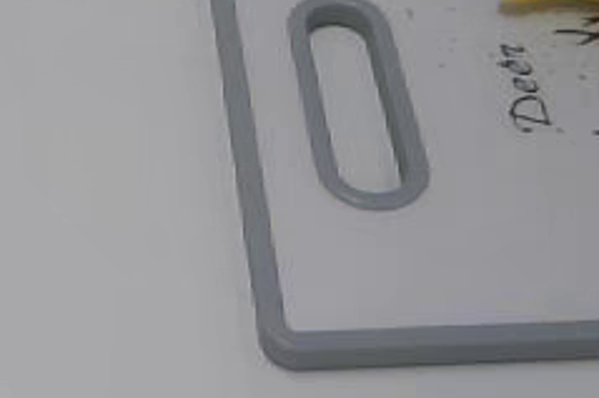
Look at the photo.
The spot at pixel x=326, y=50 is 0.0 inches above the table.
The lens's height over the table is 13.3 inches.
